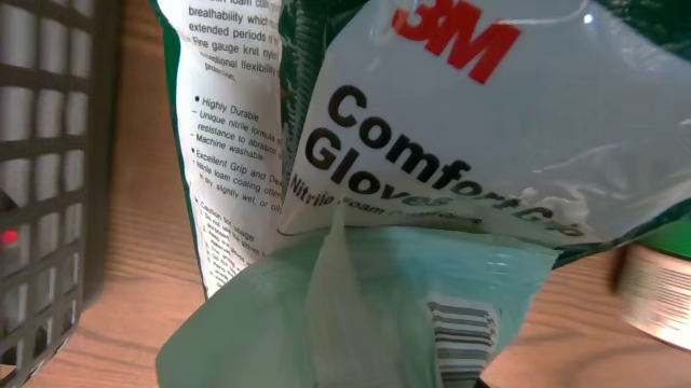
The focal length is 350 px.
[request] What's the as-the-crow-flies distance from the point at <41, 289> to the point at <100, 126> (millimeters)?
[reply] 112 mm
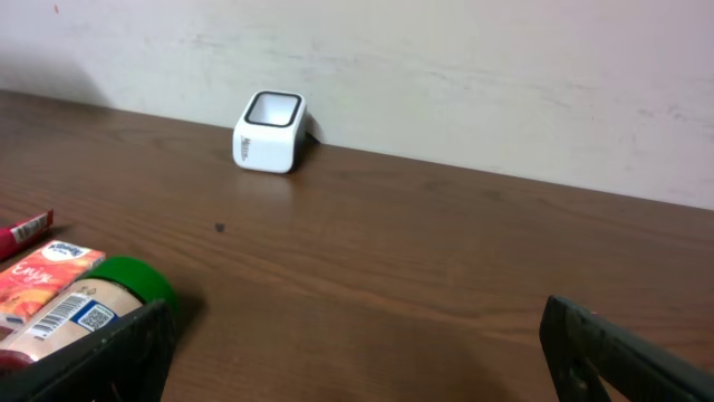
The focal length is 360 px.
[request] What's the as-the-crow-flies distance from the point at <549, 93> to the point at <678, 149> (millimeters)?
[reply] 199 mm
